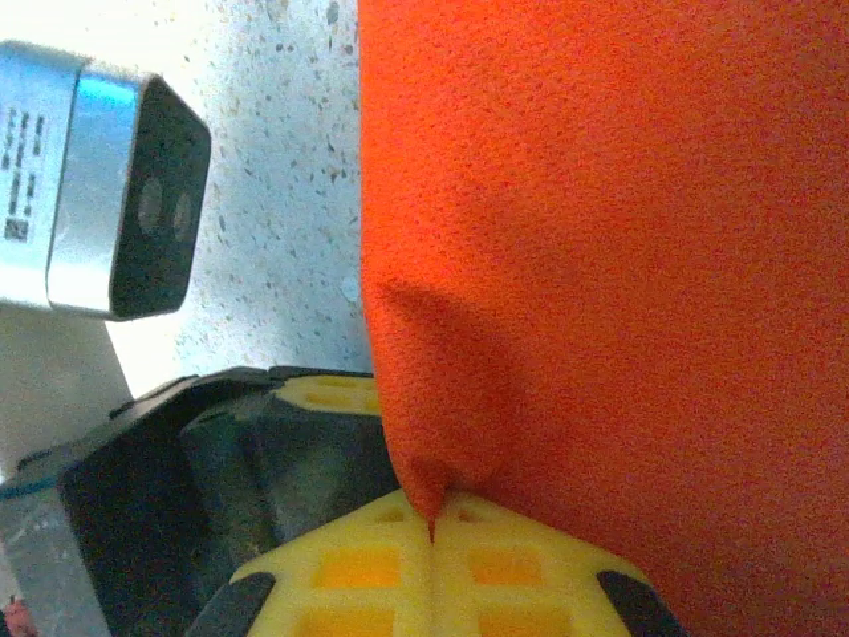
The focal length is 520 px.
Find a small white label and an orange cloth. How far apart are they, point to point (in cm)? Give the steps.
Small white label: pixel (21, 125), depth ≈ 7.8 cm
Orange cloth: pixel (605, 191), depth ≈ 8.5 cm
Difference in the image plane ≈ 9.1 cm
Depth difference = 8.5 - 7.8 = 0.7 cm
Distance = √(difference in the image plane² + depth difference²) = √(9.1² + 0.7²) = 9.1 cm
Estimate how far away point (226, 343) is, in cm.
20.7
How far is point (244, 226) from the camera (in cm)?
17.6
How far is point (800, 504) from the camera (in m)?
0.092
